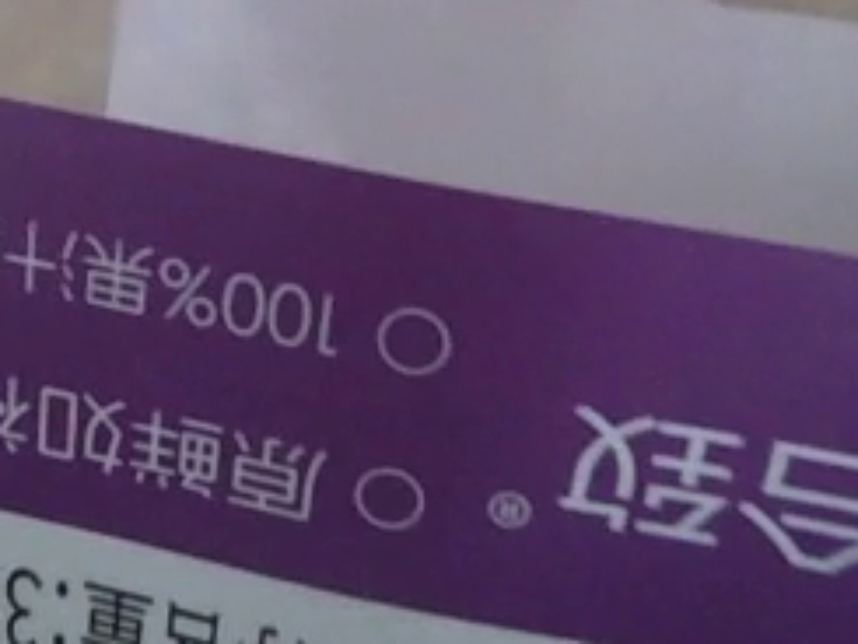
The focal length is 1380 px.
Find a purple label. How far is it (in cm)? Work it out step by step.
Location: (852, 481)
Opposite edges: (428, 611), (509, 202)
Apparent size = sqrt((509 - 428)^2 + (611 - 202)^2) = 417 px
Real size ≈ 1.8 cm
Depth = focal length * real size / apparent size = 1380 * 1.8 / 417 = 6.0 cm
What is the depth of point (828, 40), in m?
0.06
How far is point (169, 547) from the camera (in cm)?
6.1
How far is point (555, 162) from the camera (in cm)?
5.8
